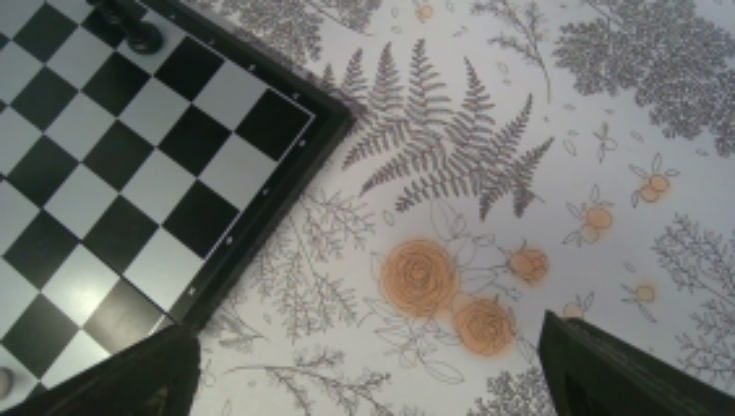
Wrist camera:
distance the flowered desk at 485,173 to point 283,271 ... 12 cm.
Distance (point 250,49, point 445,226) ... 15 cm.
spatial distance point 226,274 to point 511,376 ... 15 cm.
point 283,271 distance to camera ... 20 cm.
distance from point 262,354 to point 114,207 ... 11 cm.
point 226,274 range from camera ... 19 cm.
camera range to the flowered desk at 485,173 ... 20 cm.
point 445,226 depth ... 20 cm.
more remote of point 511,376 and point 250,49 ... Point 250,49.
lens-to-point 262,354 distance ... 20 cm.
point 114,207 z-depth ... 20 cm.
